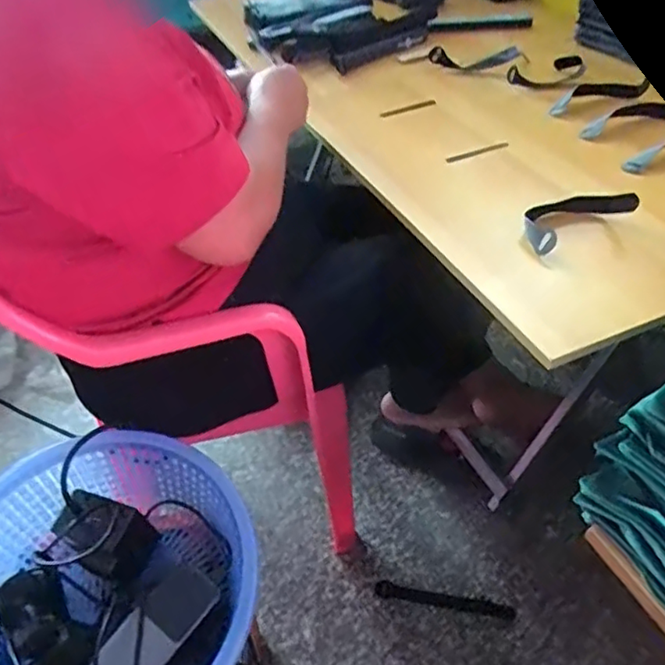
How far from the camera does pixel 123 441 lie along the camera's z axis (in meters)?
0.59

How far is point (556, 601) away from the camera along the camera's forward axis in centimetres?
89.0

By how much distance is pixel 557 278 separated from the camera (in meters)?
0.59

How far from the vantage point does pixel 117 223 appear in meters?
0.65

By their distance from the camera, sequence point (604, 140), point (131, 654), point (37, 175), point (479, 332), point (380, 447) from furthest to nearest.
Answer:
point (380, 447)
point (479, 332)
point (604, 140)
point (37, 175)
point (131, 654)

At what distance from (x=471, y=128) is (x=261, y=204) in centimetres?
40.0

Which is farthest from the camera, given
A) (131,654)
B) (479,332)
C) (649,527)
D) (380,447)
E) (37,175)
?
(380,447)

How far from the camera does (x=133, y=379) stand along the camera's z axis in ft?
2.06

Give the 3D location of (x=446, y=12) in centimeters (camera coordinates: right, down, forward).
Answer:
(21.1, -59.7, 113.9)

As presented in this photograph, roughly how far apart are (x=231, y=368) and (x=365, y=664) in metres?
0.47

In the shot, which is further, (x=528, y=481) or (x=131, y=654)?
(x=528, y=481)

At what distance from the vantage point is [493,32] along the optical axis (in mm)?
1089

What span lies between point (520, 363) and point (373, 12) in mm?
719

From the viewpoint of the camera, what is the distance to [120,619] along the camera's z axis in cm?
54.8

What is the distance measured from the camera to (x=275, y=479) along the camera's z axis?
1062mm

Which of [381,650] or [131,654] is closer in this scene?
[131,654]

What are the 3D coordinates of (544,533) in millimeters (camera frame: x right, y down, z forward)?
(330, 313, 954)

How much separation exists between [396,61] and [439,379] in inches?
20.79

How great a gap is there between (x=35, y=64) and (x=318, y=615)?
771 millimetres

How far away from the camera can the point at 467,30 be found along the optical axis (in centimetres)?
110.4

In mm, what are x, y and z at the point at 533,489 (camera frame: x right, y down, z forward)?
(323, 253, 984)

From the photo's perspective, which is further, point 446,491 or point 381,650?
point 446,491

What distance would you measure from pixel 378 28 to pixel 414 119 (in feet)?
1.02
